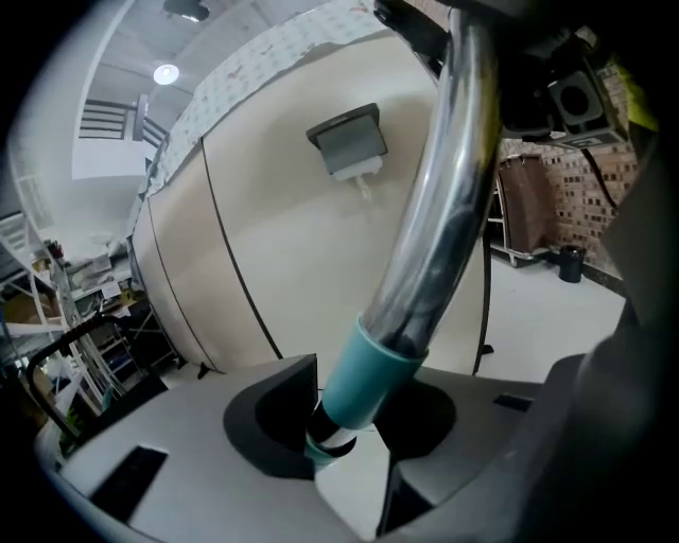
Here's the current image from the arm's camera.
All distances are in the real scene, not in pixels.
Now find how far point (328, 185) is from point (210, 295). Around 87.0 centimeters.
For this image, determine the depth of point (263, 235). Around 54.8 centimeters.
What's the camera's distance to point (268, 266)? Around 58.3 centimeters.
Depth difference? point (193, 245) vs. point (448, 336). Around 19.0 centimeters.
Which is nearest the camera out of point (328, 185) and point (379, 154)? Point (379, 154).
